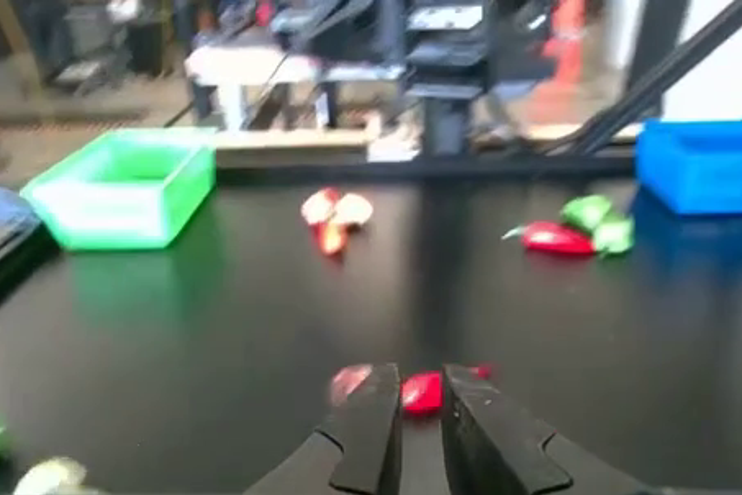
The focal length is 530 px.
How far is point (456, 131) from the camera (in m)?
0.554
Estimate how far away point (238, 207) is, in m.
0.508
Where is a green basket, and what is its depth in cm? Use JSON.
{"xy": [117, 199], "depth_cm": 41.3}
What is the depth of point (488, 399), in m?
0.086
